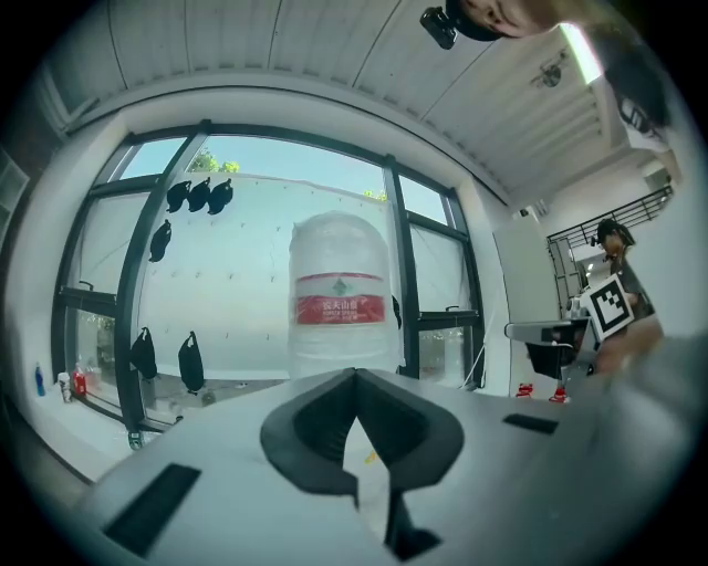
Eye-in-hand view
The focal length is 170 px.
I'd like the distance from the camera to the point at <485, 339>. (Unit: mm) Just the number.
1314

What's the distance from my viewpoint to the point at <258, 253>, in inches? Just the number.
35.2

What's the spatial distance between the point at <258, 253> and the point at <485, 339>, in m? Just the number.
2.006

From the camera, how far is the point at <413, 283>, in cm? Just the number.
113.7

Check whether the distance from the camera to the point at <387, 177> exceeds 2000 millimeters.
No

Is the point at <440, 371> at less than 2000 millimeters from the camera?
Yes

